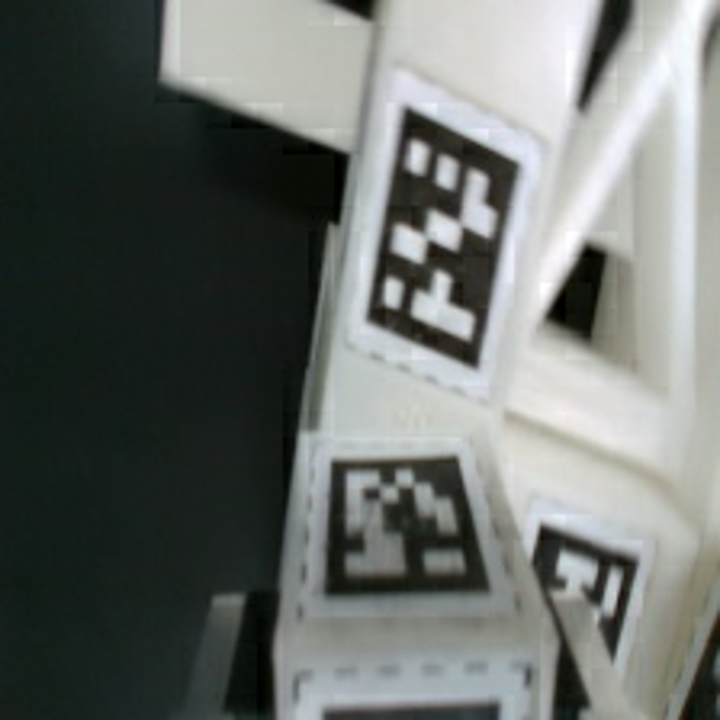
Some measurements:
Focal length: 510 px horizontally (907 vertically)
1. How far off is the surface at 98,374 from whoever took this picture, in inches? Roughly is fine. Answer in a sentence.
From where the picture was taken, the surface at 98,374 is about 7 inches away.
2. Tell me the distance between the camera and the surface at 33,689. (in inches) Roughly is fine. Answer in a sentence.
In camera coordinates, the surface at 33,689 has a depth of 8 inches.
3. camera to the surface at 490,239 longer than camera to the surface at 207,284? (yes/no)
No.
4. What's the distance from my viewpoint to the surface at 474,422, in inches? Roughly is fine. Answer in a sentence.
Measured from the camera, the surface at 474,422 is 4 inches away.
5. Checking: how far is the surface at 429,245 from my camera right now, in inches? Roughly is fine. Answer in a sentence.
Looking through the camera, the surface at 429,245 is about 4 inches away.
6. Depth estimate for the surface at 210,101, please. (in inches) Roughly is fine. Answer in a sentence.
The distance from the camera to the surface at 210,101 is 7 inches.
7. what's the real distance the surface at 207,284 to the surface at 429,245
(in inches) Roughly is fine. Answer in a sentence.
The straight-line distance between the surface at 207,284 and the surface at 429,245 is 4 inches.
